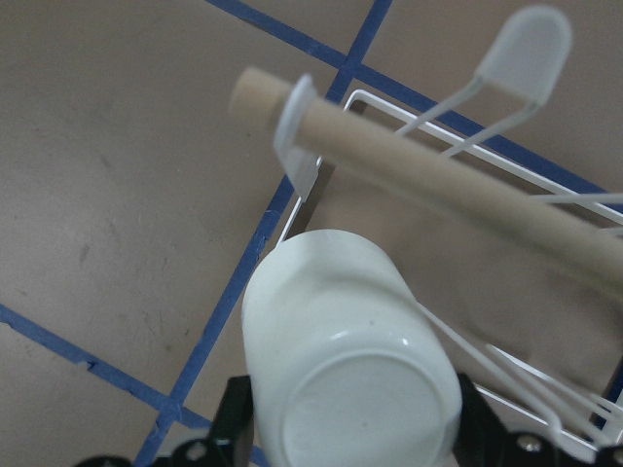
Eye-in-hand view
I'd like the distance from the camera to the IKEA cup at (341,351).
That's 0.127 m.
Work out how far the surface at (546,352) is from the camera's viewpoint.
0.272 m from the camera.
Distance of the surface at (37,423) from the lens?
0.279 m, roughly.
